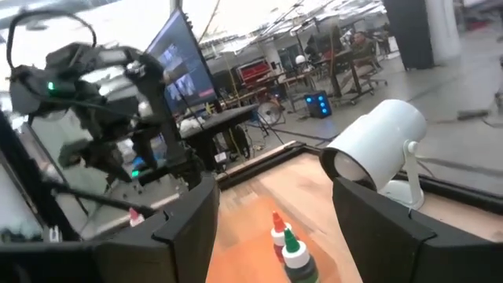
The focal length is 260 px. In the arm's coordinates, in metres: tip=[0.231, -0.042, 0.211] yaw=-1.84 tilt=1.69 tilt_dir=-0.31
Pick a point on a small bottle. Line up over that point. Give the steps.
Small bottle: at (301, 270)
Where the gripper would land: below the image
Error right in the image ~ -0.004 m
Error up in the image ~ 0.124 m
Image right, in the arm's axes = (cos(yaw), sin(yaw)) = (cos(-1.84), sin(-1.84)) = (-0.266, -0.964)
Image up, in the arm's axes = (-sin(yaw), cos(yaw)) = (0.964, -0.266)
Move = error right * image right + error up * image up = -0.004 * (-0.266, -0.964) + 0.124 * (0.964, -0.266) = (0.121, -0.029) m
Goal = tip + move = (0.231, -0.042) + (0.121, -0.029) = (0.352, -0.071) m
Distance to move = sqrt(0.121**2 + (-0.029)**2) = 0.124 m
Lined up already (within 0.02 m)? 0.124 >= 0.02, so no
